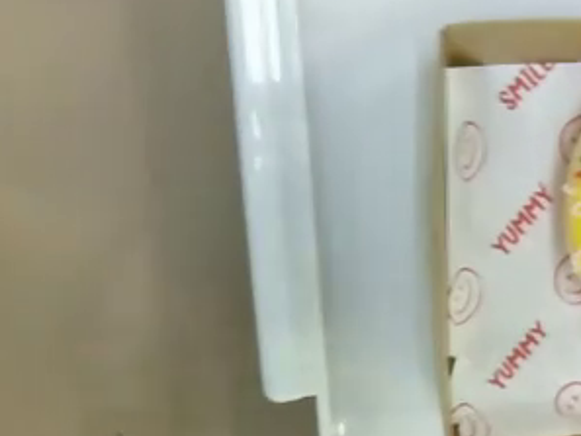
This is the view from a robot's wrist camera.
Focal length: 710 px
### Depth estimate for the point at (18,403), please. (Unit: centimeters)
Approximately 23.1 cm.

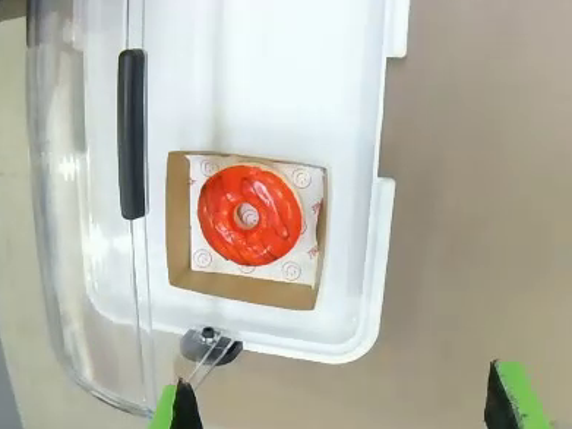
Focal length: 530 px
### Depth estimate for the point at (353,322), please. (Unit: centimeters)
Approximately 48.5 cm.

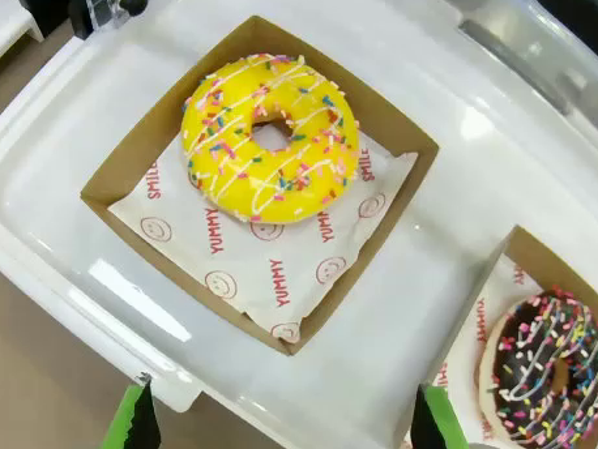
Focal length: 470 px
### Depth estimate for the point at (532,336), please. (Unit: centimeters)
Approximately 23.0 cm.

